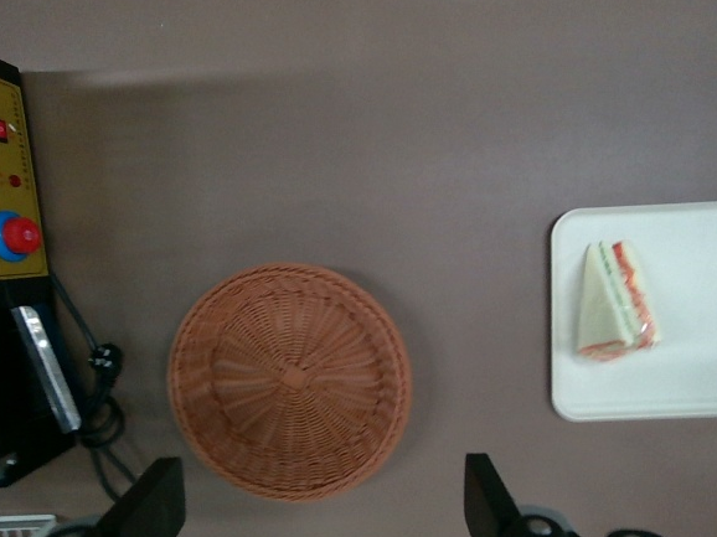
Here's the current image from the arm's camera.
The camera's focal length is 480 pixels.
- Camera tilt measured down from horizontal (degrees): 83°
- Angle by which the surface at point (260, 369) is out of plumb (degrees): 89°
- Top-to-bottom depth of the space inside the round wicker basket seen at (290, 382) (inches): 1.7 inches
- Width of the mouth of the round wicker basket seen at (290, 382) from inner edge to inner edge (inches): 10.9 inches
